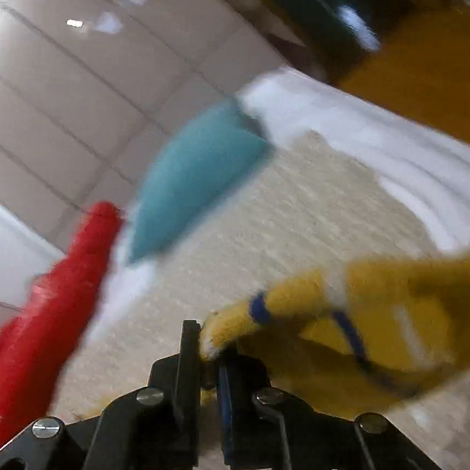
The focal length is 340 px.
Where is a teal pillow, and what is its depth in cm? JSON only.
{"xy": [217, 150], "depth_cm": 65.8}
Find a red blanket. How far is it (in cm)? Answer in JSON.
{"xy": [11, 391], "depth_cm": 69.1}
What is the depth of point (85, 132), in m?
2.056
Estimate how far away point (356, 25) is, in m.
1.966
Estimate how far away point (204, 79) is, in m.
1.886
